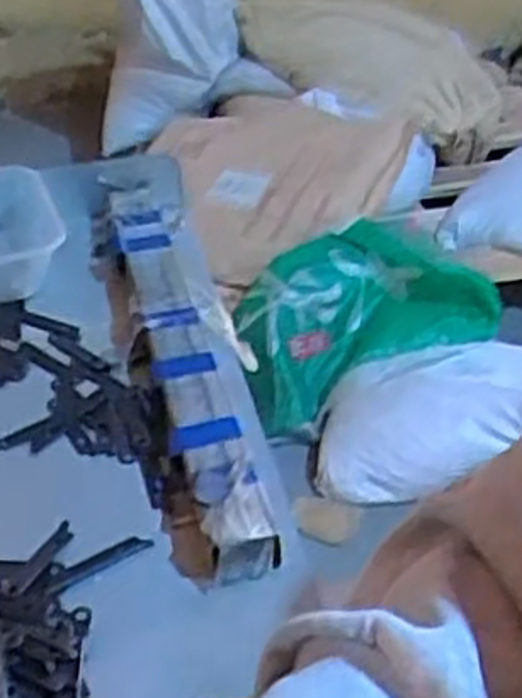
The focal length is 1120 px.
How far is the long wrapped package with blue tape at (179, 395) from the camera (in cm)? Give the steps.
Edges: (110, 158), (240, 582)
Physical size ~ 23.7 cm
Size in the image = sqrt((240 - 110)**2 + (582 - 158)**2) = 443 px
Depth = focal length * physical size / size in the image = 1120 * 23.7 / 443 = 59.9 cm
